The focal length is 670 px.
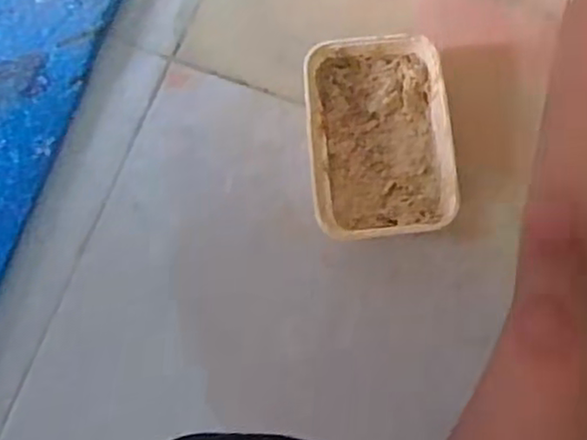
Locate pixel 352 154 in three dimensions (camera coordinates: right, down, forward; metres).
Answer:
(0.054, -0.060, 0.595)

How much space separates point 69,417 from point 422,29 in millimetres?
452

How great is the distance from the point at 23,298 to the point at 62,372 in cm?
7.3

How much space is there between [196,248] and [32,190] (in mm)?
155

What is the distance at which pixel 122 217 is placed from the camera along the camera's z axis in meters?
0.62

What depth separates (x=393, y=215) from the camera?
569 millimetres

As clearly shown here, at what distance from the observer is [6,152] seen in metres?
0.63

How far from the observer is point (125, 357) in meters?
0.61

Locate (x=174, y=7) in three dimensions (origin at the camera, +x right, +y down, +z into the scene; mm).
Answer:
(-112, -206, 651)

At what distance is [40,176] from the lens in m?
0.64

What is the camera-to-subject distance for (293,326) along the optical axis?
0.60 m

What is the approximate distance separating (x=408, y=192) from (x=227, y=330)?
7.62 inches

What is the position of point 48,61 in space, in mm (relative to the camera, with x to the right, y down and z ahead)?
(-221, -149, 642)

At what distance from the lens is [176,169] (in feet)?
2.05

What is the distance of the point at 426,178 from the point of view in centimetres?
58.4

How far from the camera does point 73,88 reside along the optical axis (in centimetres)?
64.1

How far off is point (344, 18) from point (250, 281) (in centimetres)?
26.3

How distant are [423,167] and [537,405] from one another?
1.167ft
